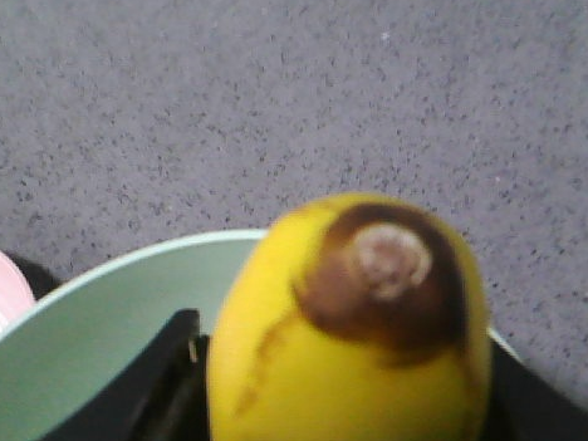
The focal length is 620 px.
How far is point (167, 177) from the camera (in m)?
0.366
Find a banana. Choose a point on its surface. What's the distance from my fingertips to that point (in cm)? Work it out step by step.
Where the fingertips would meet: pixel (321, 352), depth ≈ 11.7 cm
Banana: pixel (349, 378), depth ≈ 6.7 cm
Forward = object depth - fingertip depth = 6.7 - 11.7 = -5.0 cm
Right of the fingertips ≈ 0.2 cm
Down from the fingertips ≈ -1.1 cm
Distance = √(forward² + right² + down²) = √((-5.0)² + 0.2² + (-1.1)²) = 5.1 cm
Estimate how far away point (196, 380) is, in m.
0.088
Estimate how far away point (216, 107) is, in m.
0.395
